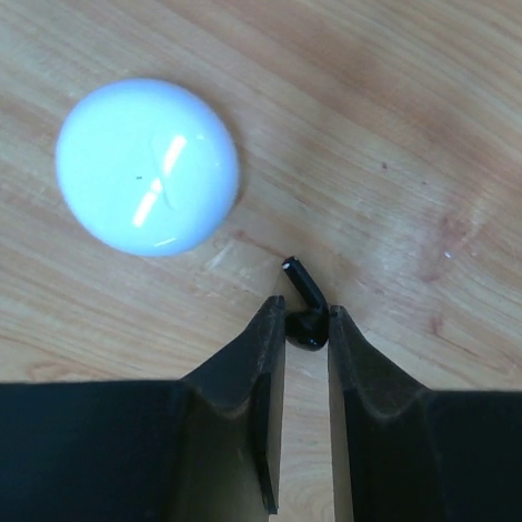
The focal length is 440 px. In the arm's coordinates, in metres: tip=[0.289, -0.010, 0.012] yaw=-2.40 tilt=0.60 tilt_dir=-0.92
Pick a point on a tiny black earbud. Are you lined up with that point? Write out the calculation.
Tiny black earbud: pixel (301, 281)
Going straight down, the gripper lands at: (306, 313)
Gap right in the image ≈ -0.002 m
Gap up in the image ≈ 0.011 m
Image right, in the arm's axes = (cos(yaw), sin(yaw)) = (cos(-2.40), sin(-2.40)) = (-0.737, -0.675)
Image up, in the arm's axes = (-sin(yaw), cos(yaw)) = (0.675, -0.737)
Move = gap right × image right + gap up × image up = -0.002 × (-0.737, -0.675) + 0.011 × (0.675, -0.737) = (0.009, -0.007) m
New position = tip + move = (0.289, -0.010) + (0.009, -0.007) = (0.298, -0.017) m
Length of the move = √(0.009² + (-0.007)²) = 0.011 m
Lined up (within 0.02 m)? 0.011 < 0.02, so yes
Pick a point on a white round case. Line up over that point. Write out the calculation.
White round case: pixel (148, 167)
Going straight down, the gripper lands at: (306, 313)
Gap right in the image ≈ -0.044 m
Gap up in the image ≈ 0.050 m
Image right, in the arm's axes = (cos(yaw), sin(yaw)) = (cos(-2.40), sin(-2.40)) = (-0.737, -0.675)
Image up, in the arm's axes = (-sin(yaw), cos(yaw)) = (0.675, -0.737)
Move = gap right × image right + gap up × image up = -0.044 × (-0.737, -0.675) + 0.050 × (0.675, -0.737) = (0.066, -0.007) m
New position = tip + move = (0.289, -0.010) + (0.066, -0.007) = (0.355, -0.017) m
Length of the move = √(0.066² + (-0.007)²) = 0.066 m
Lined up before moving (within 0.02 m)? 0.066 ≥ 0.02, so no
